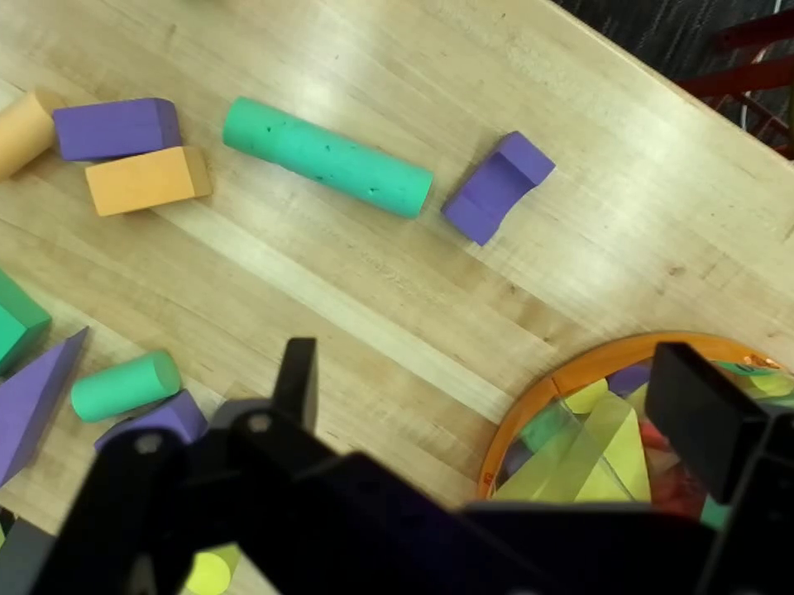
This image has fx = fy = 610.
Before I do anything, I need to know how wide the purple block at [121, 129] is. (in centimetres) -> 3.9 centimetres.
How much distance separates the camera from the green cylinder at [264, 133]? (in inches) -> 17.4 inches.
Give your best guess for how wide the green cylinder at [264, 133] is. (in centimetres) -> 3.7 centimetres.
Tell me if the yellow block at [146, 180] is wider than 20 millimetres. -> Yes.
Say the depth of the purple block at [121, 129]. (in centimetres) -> 44.2 centimetres.
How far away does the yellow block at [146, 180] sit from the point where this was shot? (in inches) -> 17.6 inches.
